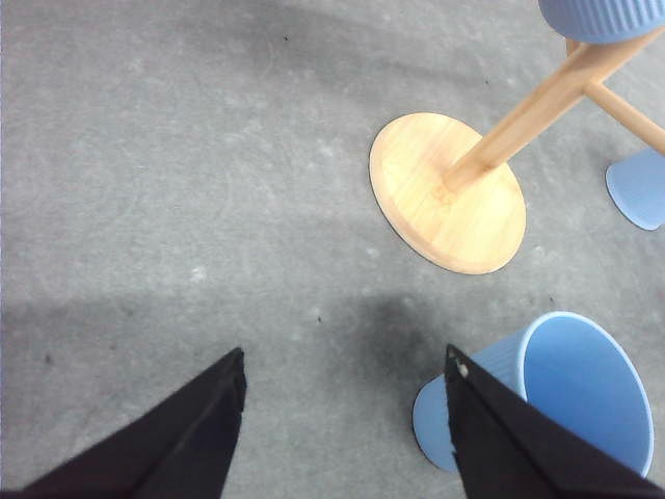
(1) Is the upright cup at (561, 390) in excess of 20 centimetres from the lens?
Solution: Yes
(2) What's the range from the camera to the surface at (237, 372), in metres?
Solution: Around 0.116 metres
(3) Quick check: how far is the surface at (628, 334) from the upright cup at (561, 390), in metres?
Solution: Around 0.202 metres
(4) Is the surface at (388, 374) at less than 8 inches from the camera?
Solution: No
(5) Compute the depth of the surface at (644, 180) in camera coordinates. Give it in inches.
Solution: Around 19.4 inches
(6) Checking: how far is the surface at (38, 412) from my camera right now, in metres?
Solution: Around 0.221 metres
